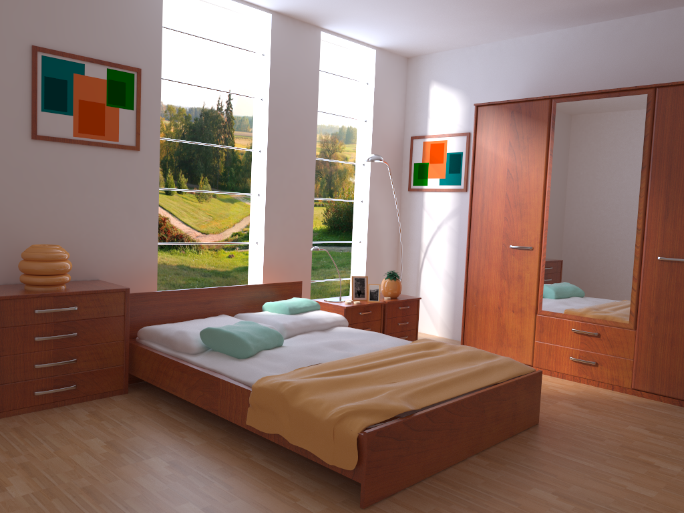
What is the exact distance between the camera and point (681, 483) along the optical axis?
257 cm

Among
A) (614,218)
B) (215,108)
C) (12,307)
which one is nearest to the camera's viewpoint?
(12,307)

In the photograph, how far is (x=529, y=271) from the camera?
14.2 feet

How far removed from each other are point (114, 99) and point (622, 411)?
3.61 meters

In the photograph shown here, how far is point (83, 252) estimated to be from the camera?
3.60 m

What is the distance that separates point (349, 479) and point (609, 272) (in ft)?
7.97

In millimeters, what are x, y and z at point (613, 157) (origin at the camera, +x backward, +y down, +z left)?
(-3900, -653, -1788)

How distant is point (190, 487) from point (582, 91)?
3900mm

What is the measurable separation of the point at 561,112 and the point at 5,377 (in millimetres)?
3786

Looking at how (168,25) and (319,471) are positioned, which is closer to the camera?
(319,471)

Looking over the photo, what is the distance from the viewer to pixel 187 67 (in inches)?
246

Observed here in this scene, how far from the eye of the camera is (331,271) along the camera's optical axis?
7.35m

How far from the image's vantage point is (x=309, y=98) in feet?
15.7

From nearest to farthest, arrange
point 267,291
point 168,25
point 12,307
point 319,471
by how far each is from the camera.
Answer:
1. point 319,471
2. point 12,307
3. point 267,291
4. point 168,25

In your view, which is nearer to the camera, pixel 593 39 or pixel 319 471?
pixel 319 471

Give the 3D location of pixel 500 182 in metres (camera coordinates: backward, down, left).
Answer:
(-4.48, -0.56, -1.20)

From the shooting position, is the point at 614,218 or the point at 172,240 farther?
the point at 172,240

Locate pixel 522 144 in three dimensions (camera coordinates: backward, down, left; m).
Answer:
(-4.35, -0.82, -1.33)

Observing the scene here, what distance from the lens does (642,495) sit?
2432 millimetres

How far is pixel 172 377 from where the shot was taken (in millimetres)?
3179

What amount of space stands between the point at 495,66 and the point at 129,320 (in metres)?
3.58

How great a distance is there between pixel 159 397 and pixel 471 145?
3332 mm

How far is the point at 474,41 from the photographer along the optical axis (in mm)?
5001
